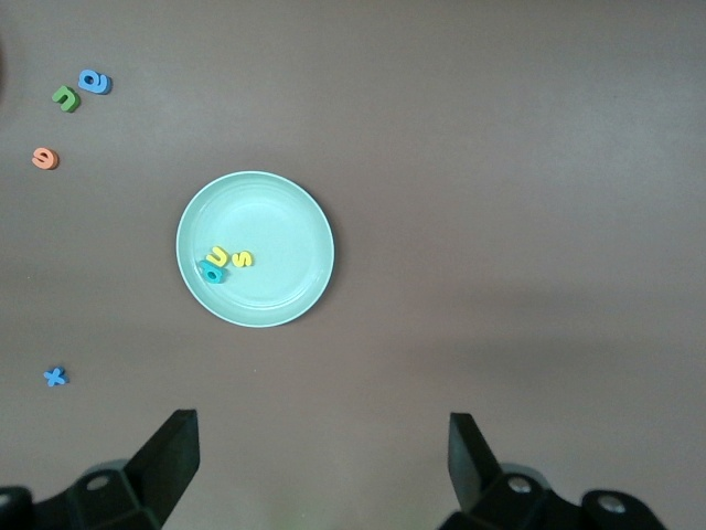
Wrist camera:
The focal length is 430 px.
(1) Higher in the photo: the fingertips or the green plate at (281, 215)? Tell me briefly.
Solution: The green plate at (281, 215) is higher in the photo.
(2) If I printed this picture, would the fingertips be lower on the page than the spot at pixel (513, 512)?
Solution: No.
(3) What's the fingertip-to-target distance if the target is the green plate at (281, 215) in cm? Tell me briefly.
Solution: The gap between the jaw tips and the green plate at (281, 215) is about 41.3 cm.
